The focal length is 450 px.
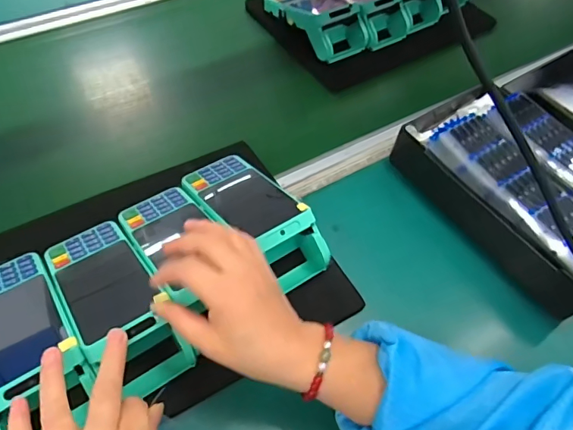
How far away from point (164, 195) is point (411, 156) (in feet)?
0.925

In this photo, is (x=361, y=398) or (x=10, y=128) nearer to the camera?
(x=361, y=398)

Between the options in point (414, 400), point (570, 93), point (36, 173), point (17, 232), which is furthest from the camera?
point (36, 173)

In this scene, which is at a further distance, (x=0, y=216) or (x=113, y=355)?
(x=0, y=216)

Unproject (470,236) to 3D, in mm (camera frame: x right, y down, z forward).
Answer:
(202, 24, 507)

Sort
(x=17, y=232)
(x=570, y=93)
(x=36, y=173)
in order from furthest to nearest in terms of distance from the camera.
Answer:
(x=36, y=173) > (x=570, y=93) > (x=17, y=232)

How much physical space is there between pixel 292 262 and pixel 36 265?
243 mm

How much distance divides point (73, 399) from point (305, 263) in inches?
9.14

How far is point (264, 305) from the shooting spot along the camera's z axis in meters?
0.310

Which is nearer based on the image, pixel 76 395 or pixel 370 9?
pixel 76 395

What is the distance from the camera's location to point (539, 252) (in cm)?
43.9

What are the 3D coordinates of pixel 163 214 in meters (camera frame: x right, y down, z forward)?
(-0.124, -0.001, 0.443)

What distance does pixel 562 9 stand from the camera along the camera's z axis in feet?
3.696

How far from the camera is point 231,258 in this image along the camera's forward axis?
32.6 cm

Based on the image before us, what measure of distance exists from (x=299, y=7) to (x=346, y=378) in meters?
0.539

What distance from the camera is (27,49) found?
86.8 cm

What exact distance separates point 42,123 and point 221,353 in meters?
0.848

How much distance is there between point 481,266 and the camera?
50.8cm

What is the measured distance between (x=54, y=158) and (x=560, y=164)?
0.964 m

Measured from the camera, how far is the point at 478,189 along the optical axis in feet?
1.545

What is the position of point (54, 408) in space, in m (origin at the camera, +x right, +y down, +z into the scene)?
(-0.152, 0.126, 0.283)

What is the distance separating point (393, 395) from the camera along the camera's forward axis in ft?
0.999

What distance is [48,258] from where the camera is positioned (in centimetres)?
40.5
